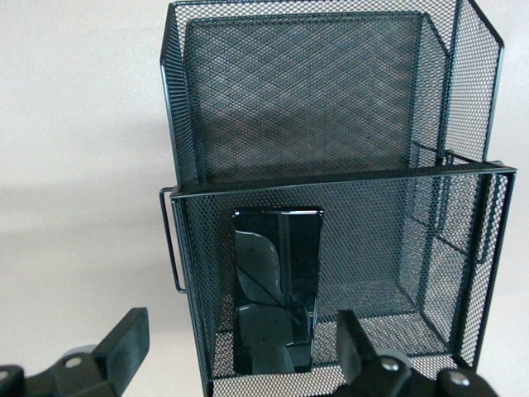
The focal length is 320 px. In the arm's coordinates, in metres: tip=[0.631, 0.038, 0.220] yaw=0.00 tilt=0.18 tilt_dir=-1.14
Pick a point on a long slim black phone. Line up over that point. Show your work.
Long slim black phone: at (278, 290)
Spot straight below the gripper: (242, 246)
Offset right in the picture ≈ 0.028 m
Offset up in the picture ≈ -0.041 m
Picture right, in the arm's axes = (cos(yaw), sin(yaw)) = (cos(0.00), sin(0.00)) = (1.000, 0.000)
Picture up, in the arm's axes = (-sin(yaw), cos(yaw)) = (0.000, 1.000)
Move = offset right × picture right + offset up × picture up = 0.028 × (1.000, 0.000) + (-0.041) × (0.000, 1.000) = (0.028, -0.041) m
Target = tip + move = (0.631, 0.038) + (0.028, -0.041) = (0.659, -0.003) m
Distance to move = √(0.028² + (-0.041)²) = 0.050 m
Lined up before moving (within 0.02 m)? 0.050 ≥ 0.02, so no
